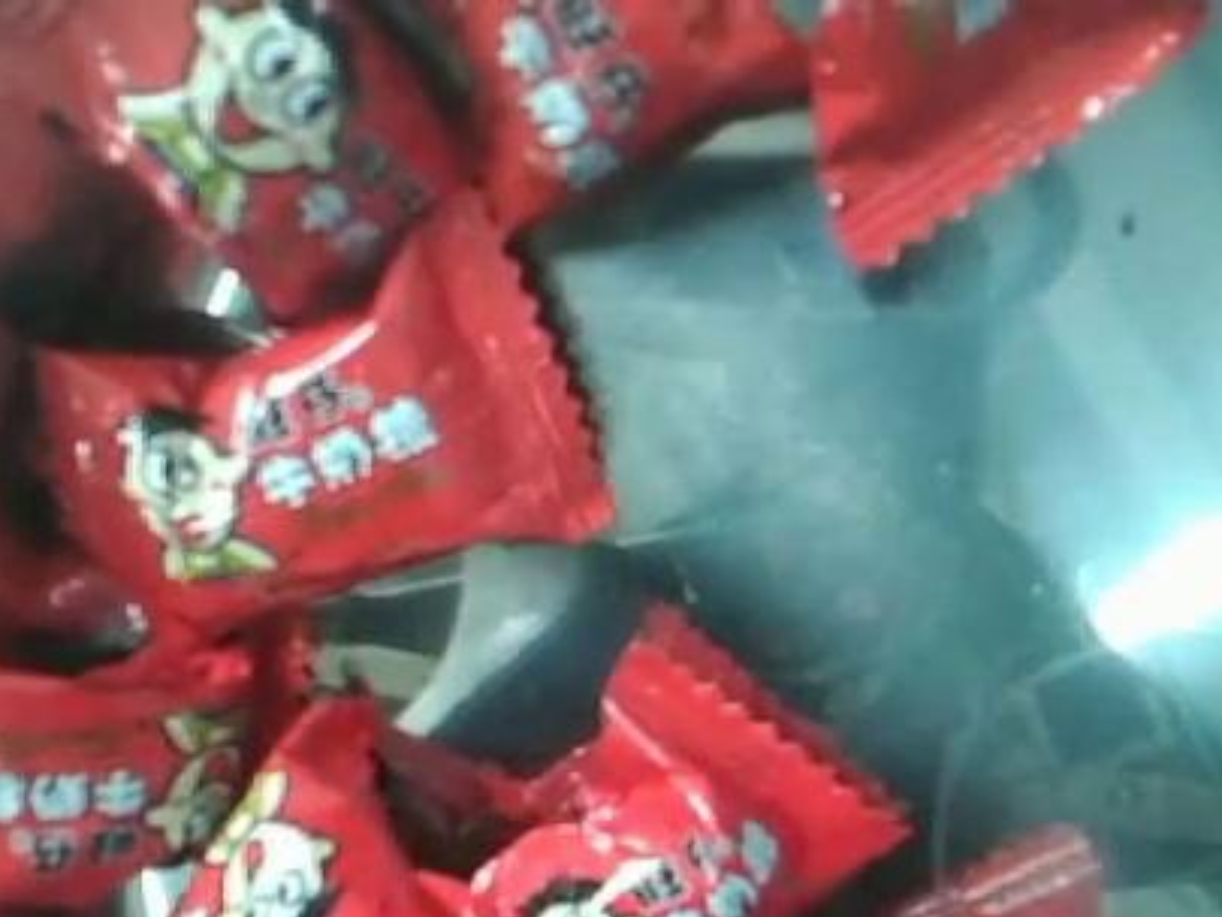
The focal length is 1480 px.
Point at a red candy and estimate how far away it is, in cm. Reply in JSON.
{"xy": [402, 435], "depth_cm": 11.3}
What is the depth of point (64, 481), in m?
0.118
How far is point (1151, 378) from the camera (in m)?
0.112
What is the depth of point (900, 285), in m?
0.114
